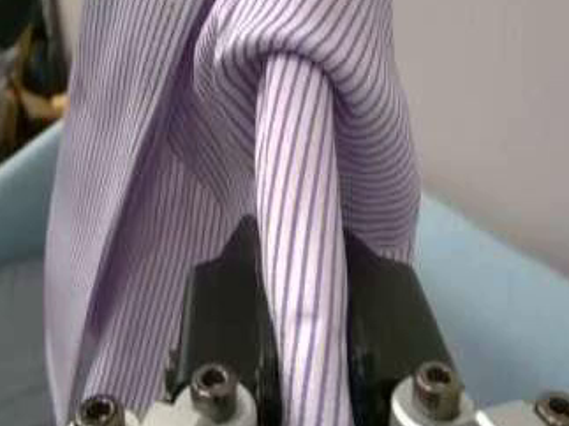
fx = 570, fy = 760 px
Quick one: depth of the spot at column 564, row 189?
Roughly 57.7 cm
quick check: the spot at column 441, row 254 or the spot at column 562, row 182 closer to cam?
The spot at column 562, row 182
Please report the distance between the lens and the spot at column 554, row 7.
Roughly 55.1 cm
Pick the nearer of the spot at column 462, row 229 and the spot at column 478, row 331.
The spot at column 478, row 331
